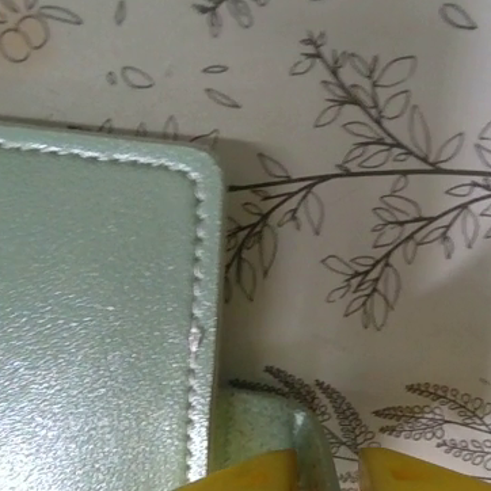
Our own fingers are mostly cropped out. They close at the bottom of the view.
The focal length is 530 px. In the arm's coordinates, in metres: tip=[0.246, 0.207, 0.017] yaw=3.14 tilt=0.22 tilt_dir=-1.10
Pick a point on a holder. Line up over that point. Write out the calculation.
Holder: at (49, 330)
Going straight down, the gripper lands at: (329, 475)
Offset right in the image ≈ -0.048 m
Offset up in the image ≈ 0.027 m
Image right, in the arm's axes = (cos(yaw), sin(yaw)) = (cos(3.14), sin(3.14)) = (-1.000, 0.002)
Image up, in the arm's axes = (-sin(yaw), cos(yaw)) = (-0.002, -1.000)
Move = offset right * image right + offset up * image up = -0.048 * (-1.000, 0.002) + 0.027 * (-0.002, -1.000) = (0.048, -0.027) m
Target = tip + move = (0.246, 0.207) + (0.048, -0.027) = (0.294, 0.180) m
Distance to move = sqrt(0.048^2 + (-0.027)^2) = 0.055 m
Lined up before moving (within 0.02 m)? 0.055 >= 0.02, so no
